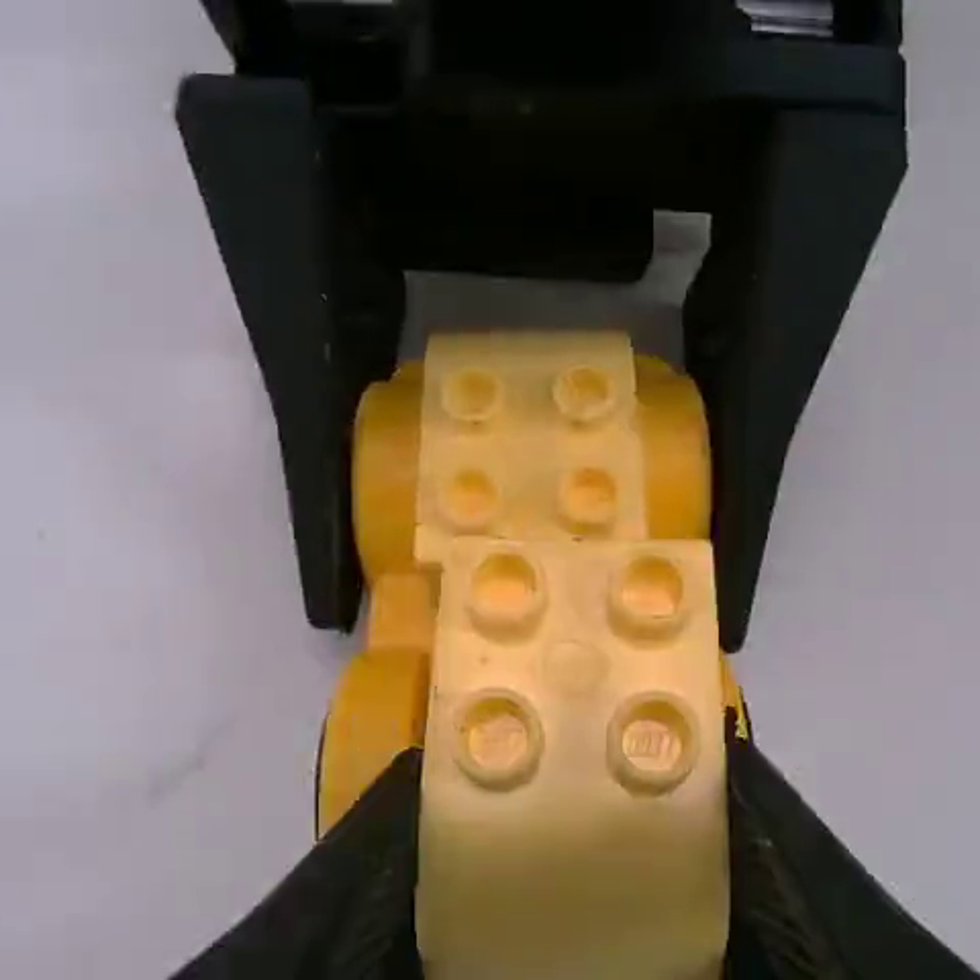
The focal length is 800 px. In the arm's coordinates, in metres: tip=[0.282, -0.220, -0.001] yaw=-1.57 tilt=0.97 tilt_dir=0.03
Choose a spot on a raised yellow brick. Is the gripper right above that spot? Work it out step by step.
Raised yellow brick: pixel (574, 860)
Where the gripper would land: (577, 787)
Error right in the image ≈ 0.001 m
Error up in the image ≈ -0.009 m
Image right, in the arm's axes = (cos(yaw), sin(yaw)) = (cos(-1.57), sin(-1.57)) = (0.001, -1.000)
Image up, in the arm's axes = (-sin(yaw), cos(yaw)) = (1.000, 0.001)
Move = error right * image right + error up * image up = 0.001 * (0.001, -1.000) + (-0.009) * (1.000, 0.001) = (-0.009, -0.001) m
Goal = tip + move = (0.282, -0.220) + (-0.009, -0.001) = (0.273, -0.221) m
Length of the move = sqrt((-0.009)^2 + (-0.001)^2) = 0.009 m
Lined up (within 0.02 m)? 0.009 < 0.02, so yes
